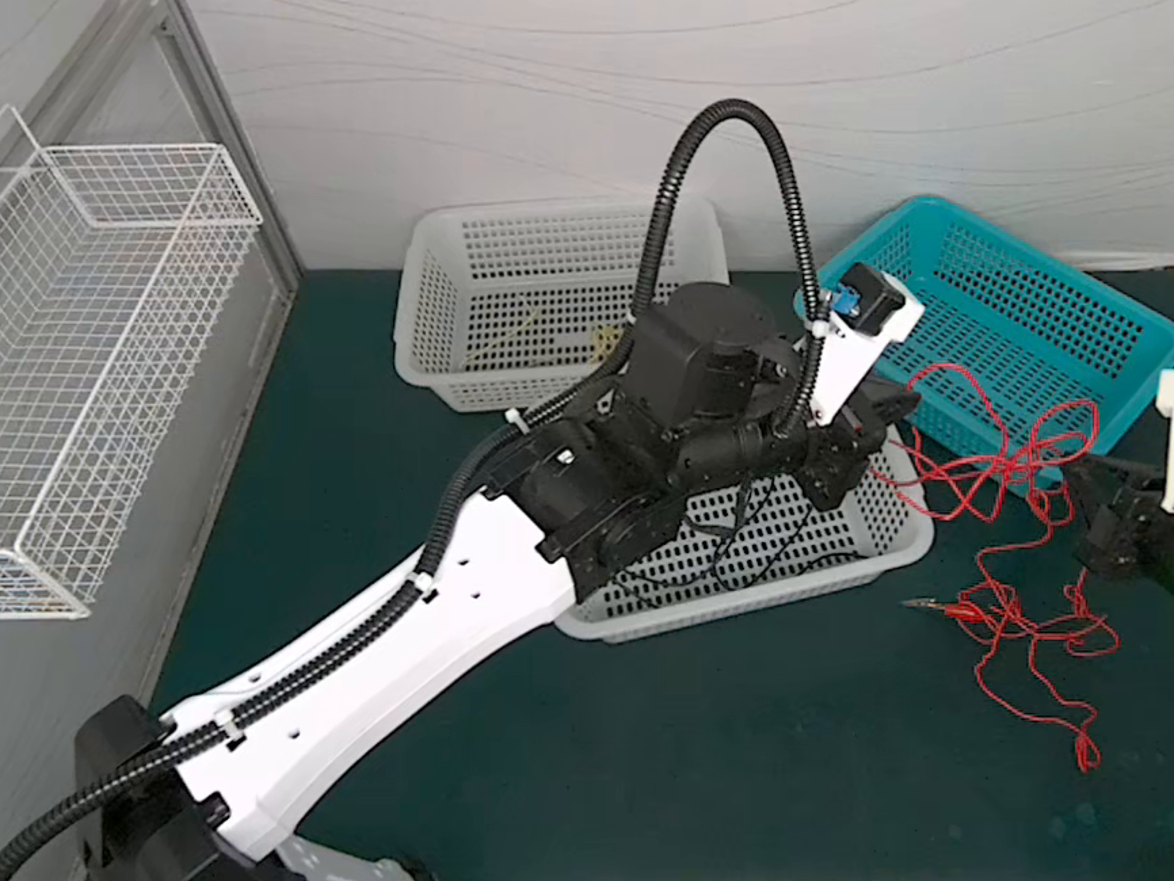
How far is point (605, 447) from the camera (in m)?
0.531
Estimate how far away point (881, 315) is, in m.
0.556
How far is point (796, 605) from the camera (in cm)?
93.2
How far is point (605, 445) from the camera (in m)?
0.539
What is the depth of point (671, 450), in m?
0.519
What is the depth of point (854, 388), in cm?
58.1
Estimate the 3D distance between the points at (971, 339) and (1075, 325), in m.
0.121
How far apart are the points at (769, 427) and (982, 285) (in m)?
0.694
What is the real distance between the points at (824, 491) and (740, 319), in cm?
14.2
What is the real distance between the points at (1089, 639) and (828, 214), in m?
0.557
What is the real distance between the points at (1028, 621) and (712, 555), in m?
0.304
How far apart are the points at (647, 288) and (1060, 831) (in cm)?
62.7
